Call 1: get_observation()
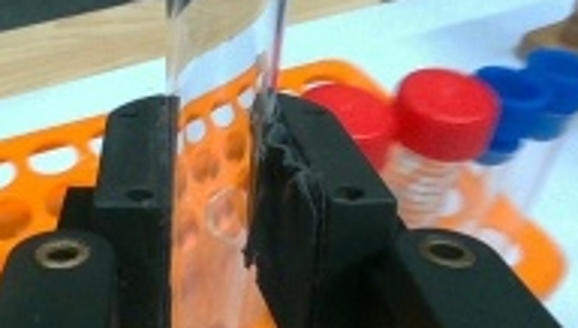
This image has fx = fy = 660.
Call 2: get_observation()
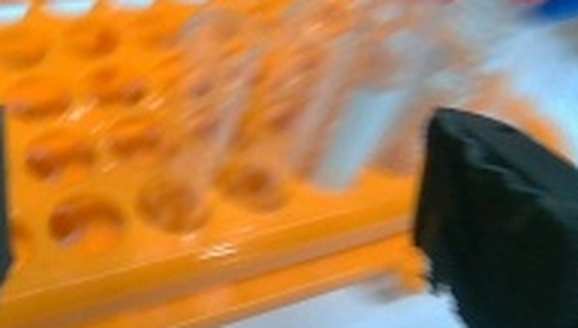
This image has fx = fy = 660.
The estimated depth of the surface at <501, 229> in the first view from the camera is 0.207 meters.
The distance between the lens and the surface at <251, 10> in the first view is 0.068 meters.
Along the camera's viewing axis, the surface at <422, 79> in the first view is 0.151 meters out.
